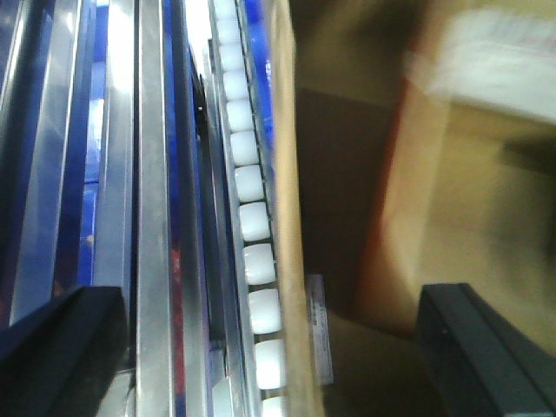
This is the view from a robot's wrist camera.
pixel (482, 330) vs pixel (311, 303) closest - pixel (482, 330)
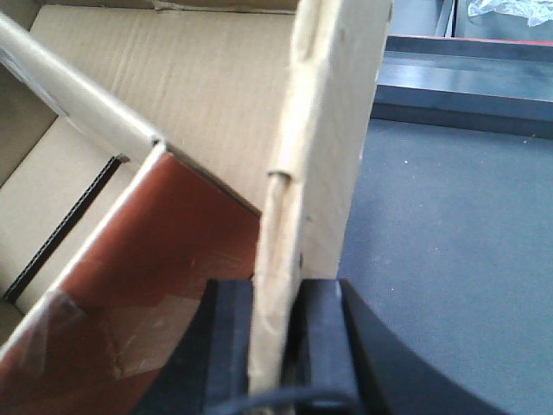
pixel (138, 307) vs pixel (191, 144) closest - pixel (138, 307)
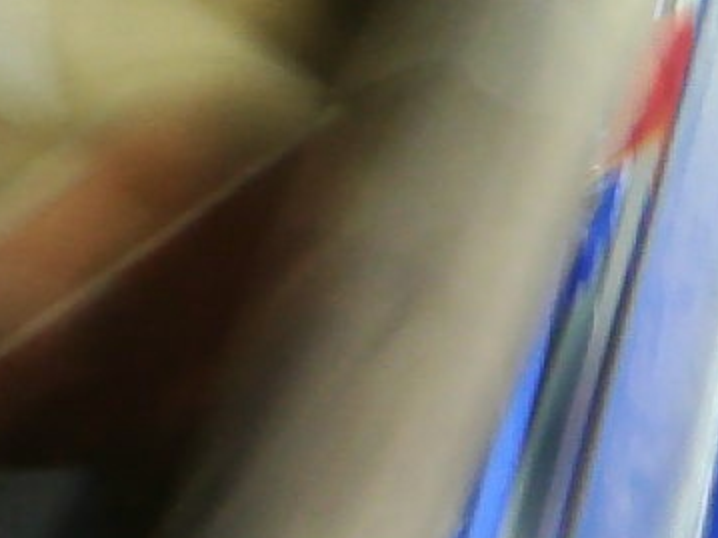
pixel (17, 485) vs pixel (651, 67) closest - pixel (17, 485)
